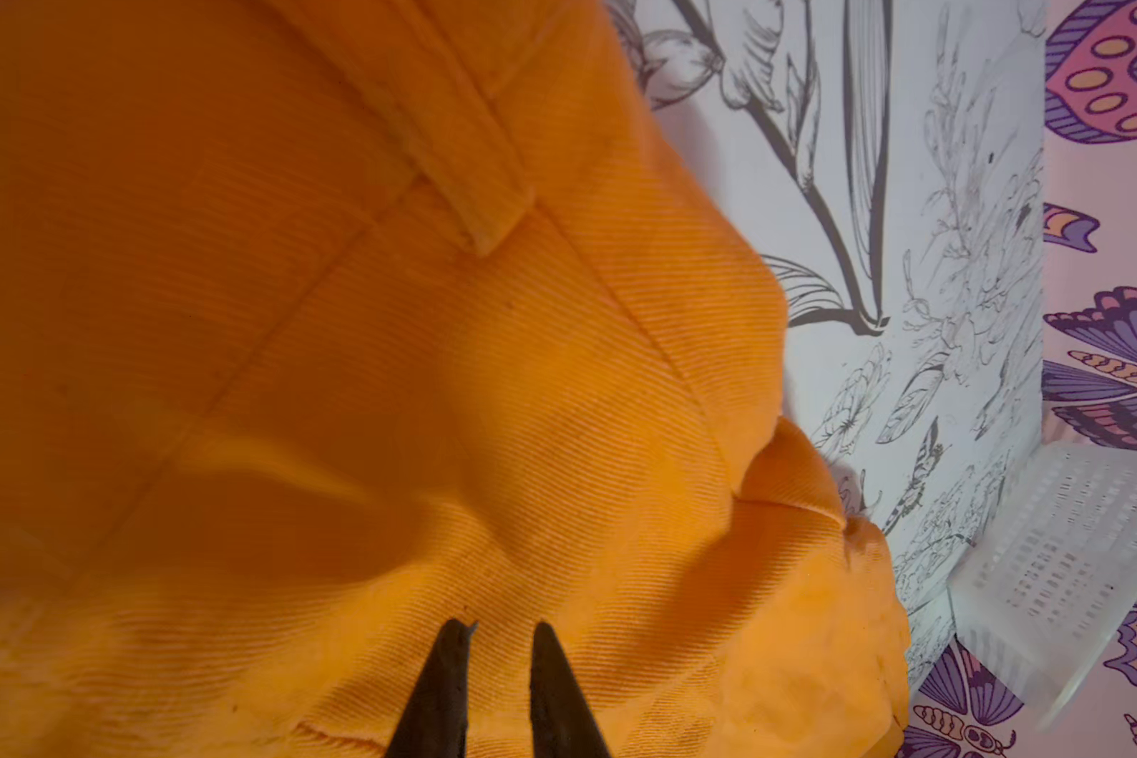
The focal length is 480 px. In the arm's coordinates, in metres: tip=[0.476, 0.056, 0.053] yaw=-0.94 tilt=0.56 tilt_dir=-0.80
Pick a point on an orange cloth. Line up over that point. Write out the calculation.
Orange cloth: at (312, 323)
Going straight down, the gripper lands at: (471, 602)
Error right in the image ≈ -0.024 m
Error up in the image ≈ 0.063 m
Image right, in the arm's axes = (cos(yaw), sin(yaw)) = (cos(-0.94), sin(-0.94)) = (0.590, -0.808)
Image up, in the arm's axes = (-sin(yaw), cos(yaw)) = (0.808, 0.590)
Move = error right · image right + error up · image up = -0.024 · (0.590, -0.808) + 0.063 · (0.808, 0.590) = (0.037, 0.057) m
Target = tip + move = (0.476, 0.056) + (0.037, 0.057) = (0.513, 0.113) m
Length of the move = √(0.037² + 0.057²) = 0.068 m
Lined up already (within 0.02 m)? 0.068 ≥ 0.02, so no
